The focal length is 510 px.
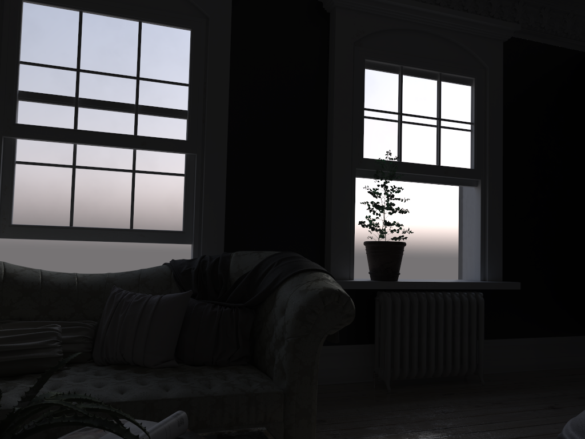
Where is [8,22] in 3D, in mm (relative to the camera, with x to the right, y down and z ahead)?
(-2029, -1481, 3615)

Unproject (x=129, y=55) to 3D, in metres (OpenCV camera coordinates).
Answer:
(-1.26, -1.35, 3.92)

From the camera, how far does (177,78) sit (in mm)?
4032

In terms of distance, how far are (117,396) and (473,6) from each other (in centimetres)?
486

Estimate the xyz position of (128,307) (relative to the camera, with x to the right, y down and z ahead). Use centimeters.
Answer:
(-97, 46, 300)

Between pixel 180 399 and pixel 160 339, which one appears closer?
pixel 180 399

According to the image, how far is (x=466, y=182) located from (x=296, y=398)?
3199 mm

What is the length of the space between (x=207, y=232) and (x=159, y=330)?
4.00 ft

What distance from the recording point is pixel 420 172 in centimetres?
473

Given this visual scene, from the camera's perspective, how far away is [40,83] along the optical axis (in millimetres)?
3695

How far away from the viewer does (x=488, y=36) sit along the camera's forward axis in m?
5.01

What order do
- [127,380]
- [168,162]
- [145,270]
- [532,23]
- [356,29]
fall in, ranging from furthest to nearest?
[532,23] → [356,29] → [168,162] → [145,270] → [127,380]

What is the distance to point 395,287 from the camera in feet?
14.4

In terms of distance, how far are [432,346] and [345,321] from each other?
6.54 feet

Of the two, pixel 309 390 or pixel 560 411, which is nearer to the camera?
pixel 309 390

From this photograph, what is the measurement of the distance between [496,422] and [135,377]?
2441mm

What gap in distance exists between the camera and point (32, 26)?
12.1ft

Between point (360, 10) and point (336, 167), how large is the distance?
56.8 inches

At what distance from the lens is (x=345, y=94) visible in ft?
14.7

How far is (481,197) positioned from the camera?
4.95 m

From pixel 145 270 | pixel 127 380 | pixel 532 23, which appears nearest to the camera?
pixel 127 380

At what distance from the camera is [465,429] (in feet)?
10.9
